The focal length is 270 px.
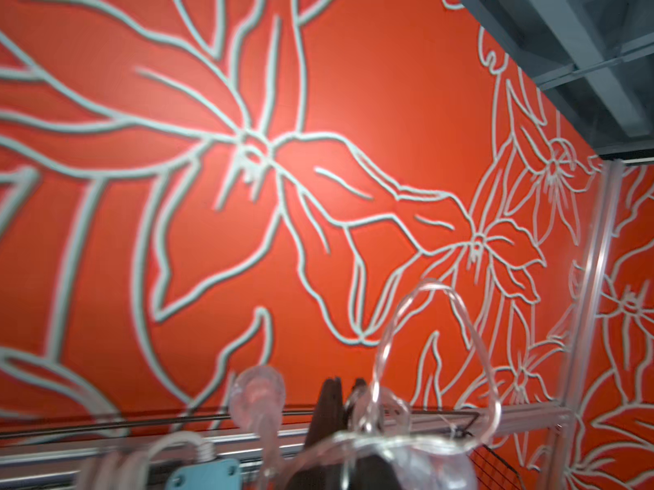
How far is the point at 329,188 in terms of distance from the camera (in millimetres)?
300

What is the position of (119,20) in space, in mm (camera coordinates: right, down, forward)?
(-151, -154, 210)

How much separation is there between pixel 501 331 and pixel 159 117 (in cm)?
56.4

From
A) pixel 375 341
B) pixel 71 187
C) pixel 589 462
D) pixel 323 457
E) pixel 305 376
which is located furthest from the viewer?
pixel 589 462

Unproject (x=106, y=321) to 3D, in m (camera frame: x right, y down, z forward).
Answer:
(-0.170, 0.056, 0.231)

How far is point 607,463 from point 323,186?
770mm

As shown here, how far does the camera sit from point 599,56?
1775mm

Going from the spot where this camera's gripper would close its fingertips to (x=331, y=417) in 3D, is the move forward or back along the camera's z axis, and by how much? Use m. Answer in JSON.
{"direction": "back", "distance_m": 0.019}

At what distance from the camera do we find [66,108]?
20.5 centimetres

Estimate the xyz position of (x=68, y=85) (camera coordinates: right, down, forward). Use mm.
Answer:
(-178, -104, 204)

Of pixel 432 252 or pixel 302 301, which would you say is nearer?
pixel 302 301

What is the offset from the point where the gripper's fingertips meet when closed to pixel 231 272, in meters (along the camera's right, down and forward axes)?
(-0.096, -0.024, 0.171)

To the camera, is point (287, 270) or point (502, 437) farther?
point (502, 437)

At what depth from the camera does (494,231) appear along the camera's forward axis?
0.43 meters

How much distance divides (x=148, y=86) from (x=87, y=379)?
217mm

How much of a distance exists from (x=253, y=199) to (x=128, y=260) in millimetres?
108

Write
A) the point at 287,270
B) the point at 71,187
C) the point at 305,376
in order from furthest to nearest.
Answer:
the point at 305,376
the point at 287,270
the point at 71,187

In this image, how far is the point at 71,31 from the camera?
0.658 ft

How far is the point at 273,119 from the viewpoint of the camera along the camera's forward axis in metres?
0.27

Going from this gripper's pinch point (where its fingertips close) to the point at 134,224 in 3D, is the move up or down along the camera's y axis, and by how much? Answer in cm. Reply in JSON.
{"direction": "up", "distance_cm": 6.3}

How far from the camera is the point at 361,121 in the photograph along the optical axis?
30.6 centimetres

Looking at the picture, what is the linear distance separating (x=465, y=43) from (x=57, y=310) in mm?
514

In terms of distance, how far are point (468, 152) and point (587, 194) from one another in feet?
1.36

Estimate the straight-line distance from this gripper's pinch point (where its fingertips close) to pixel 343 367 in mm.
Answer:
256

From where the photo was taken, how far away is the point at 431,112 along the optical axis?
347 millimetres

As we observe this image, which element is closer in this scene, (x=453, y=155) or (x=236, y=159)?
(x=236, y=159)

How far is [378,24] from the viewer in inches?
11.80
